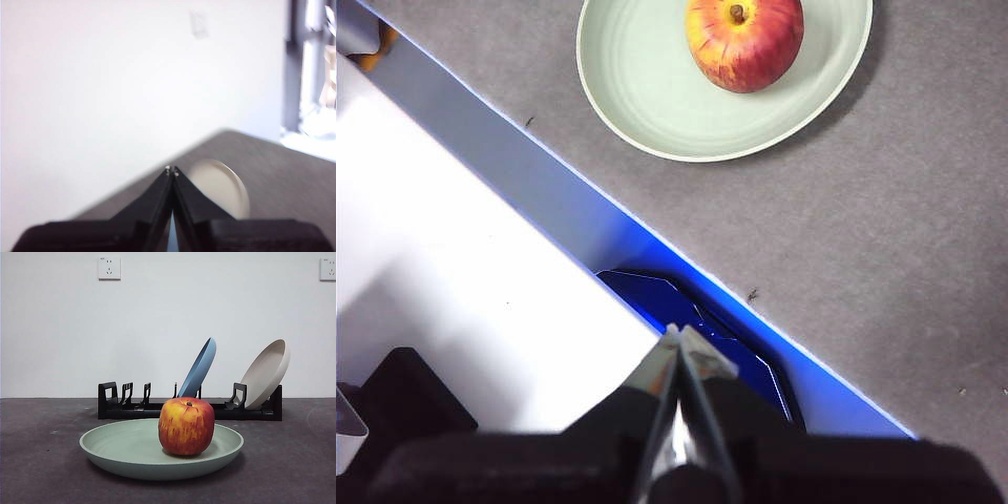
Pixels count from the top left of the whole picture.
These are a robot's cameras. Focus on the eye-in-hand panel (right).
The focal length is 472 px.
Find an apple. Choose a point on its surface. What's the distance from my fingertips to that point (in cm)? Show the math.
Where the fingertips would meet: at (680, 341), depth ≈ 13.4 cm
Apple: at (745, 40), depth ≈ 27.0 cm
Ahead = object depth − fingertip depth = 27.0 − 13.4 = 13.6 cm
Right of the fingertips ≈ 3.7 cm
Down from the fingertips ≈ -14.6 cm
Total distance = √(ahead² + right² + down²) = √(13.6² + 3.7² + (-14.6)²) = 20.3 cm
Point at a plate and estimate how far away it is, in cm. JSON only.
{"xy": [652, 85], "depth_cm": 35.3}
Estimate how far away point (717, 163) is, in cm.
33.1
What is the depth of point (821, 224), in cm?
30.4
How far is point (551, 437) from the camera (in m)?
0.057
